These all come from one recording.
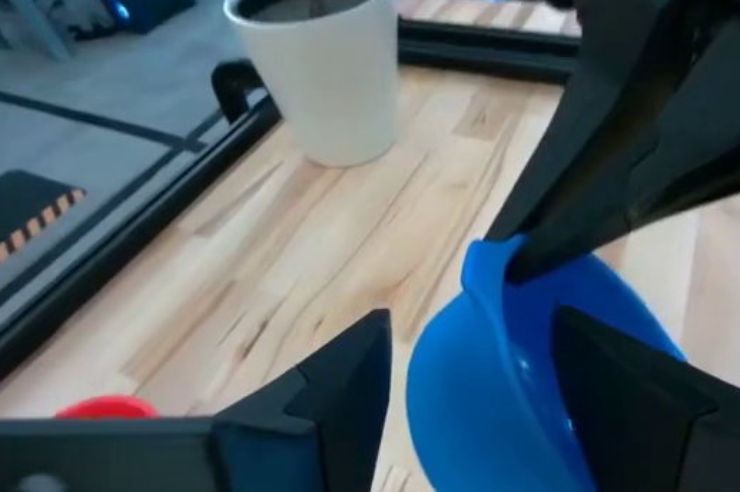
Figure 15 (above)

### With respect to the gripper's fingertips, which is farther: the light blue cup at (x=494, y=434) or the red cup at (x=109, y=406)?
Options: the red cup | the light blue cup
the red cup

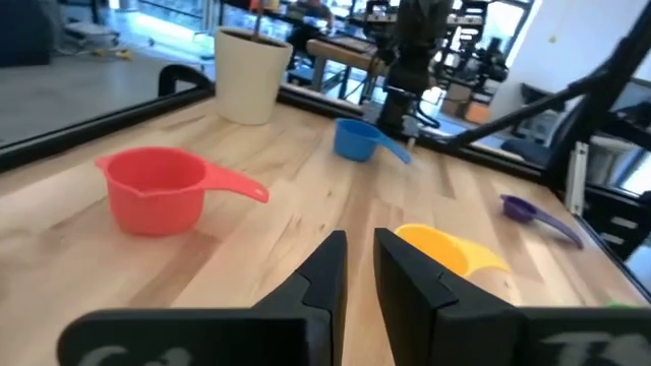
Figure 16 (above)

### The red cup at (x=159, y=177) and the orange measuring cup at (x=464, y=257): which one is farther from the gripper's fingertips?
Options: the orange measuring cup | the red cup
the red cup

